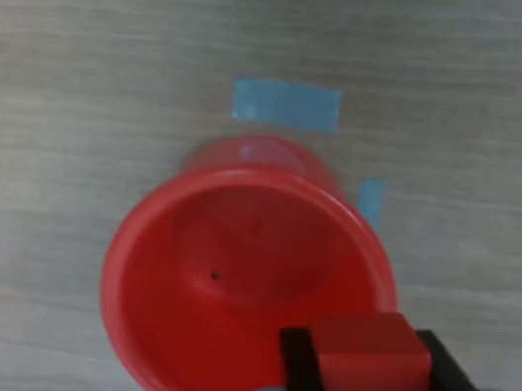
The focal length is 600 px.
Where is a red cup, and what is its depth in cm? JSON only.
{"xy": [248, 248], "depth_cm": 26.1}
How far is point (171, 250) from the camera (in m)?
0.259
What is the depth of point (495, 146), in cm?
24.6
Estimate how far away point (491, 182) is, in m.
0.251
